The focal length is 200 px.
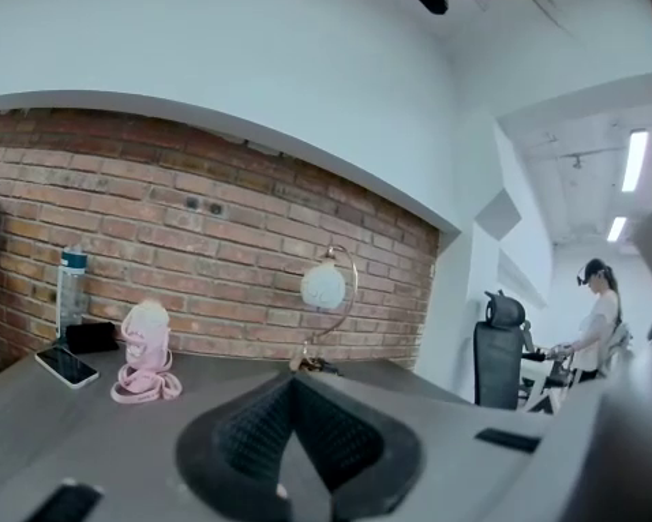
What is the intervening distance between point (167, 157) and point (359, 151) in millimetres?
587

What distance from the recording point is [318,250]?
2.320 feet

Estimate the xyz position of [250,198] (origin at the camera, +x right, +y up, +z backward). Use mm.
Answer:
(-227, 195, -589)

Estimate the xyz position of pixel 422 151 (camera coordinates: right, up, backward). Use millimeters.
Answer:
(416, 460, -803)

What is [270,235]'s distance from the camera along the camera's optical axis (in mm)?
622

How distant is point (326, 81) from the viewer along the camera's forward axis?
571 mm

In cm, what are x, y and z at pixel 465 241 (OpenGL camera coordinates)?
(68.5, 9.7, -93.5)

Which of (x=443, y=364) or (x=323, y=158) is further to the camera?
(x=443, y=364)

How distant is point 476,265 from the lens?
3.047 ft

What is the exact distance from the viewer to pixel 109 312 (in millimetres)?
375

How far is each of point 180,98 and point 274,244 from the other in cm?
48.8

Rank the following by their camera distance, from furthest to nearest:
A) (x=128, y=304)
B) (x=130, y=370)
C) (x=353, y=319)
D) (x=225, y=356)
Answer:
(x=353, y=319), (x=225, y=356), (x=128, y=304), (x=130, y=370)

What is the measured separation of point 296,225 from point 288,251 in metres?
0.091

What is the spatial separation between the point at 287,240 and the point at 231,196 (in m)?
0.220

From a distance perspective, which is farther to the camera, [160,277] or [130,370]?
[160,277]

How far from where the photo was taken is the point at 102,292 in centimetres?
36.8

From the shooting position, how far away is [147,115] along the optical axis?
1.257 feet

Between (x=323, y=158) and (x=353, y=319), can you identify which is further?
(x=353, y=319)

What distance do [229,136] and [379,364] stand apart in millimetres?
997

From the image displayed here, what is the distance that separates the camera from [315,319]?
70.3cm

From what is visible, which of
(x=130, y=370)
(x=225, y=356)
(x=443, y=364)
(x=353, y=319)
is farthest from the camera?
(x=443, y=364)

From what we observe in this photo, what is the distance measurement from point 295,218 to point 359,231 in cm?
26.5

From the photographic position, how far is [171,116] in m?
0.409
